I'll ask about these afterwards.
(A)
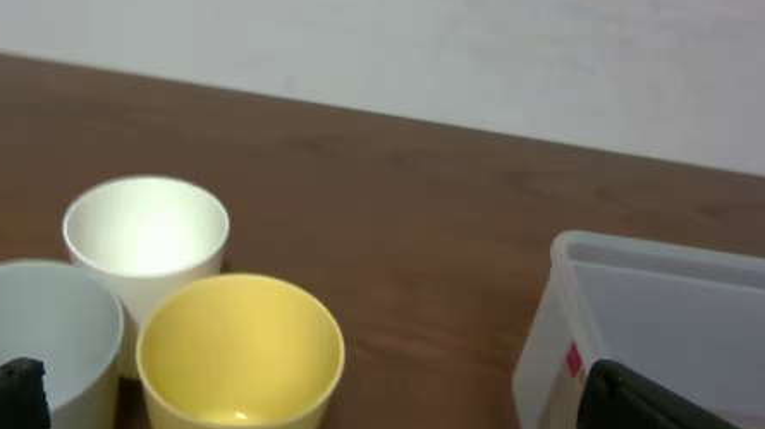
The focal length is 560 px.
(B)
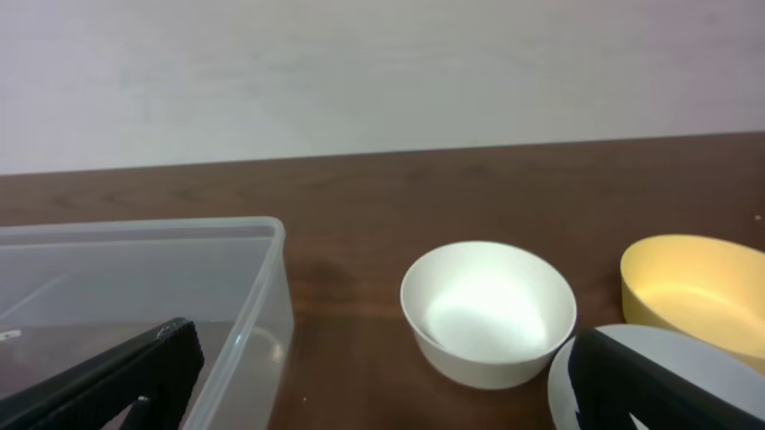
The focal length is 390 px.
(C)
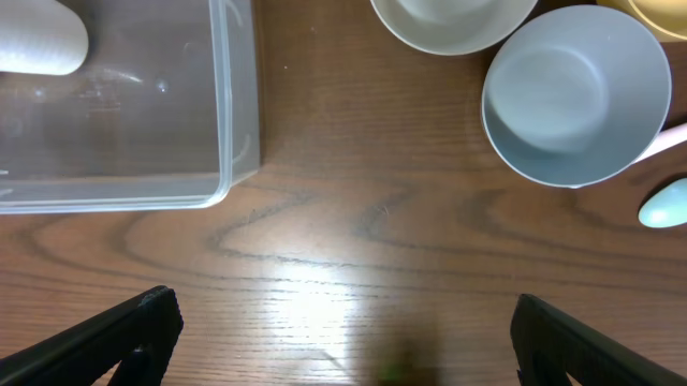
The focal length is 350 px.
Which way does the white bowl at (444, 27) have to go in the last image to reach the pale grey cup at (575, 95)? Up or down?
down
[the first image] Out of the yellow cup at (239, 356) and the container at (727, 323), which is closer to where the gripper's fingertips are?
the yellow cup
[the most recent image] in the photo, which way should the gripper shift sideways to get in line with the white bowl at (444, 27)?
right
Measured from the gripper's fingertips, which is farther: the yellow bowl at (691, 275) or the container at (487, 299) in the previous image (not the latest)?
the yellow bowl
